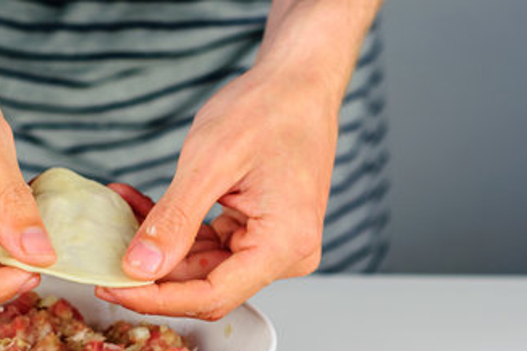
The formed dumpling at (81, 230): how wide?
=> The formed dumpling at (81, 230) has a width of 69 mm.
